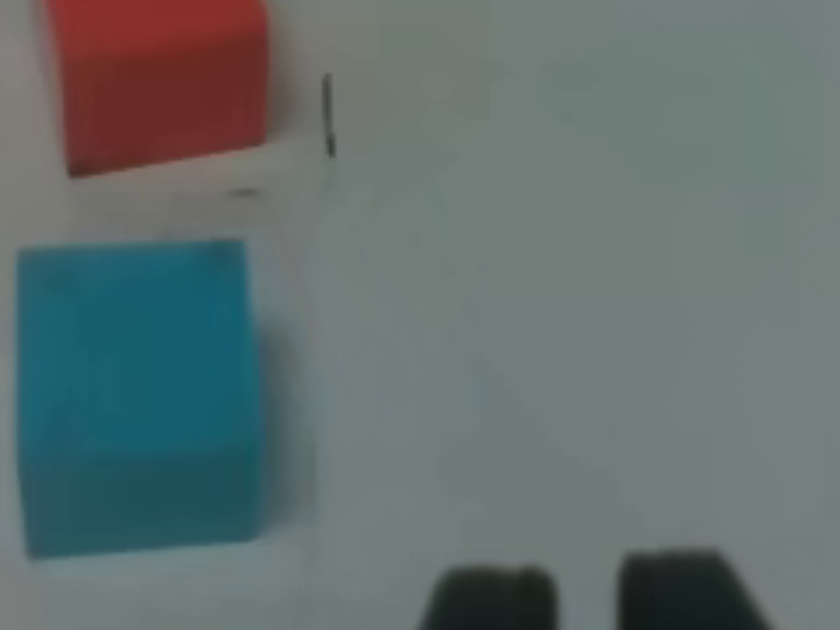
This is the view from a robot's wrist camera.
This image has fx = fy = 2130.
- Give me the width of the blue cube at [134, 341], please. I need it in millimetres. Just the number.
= 40
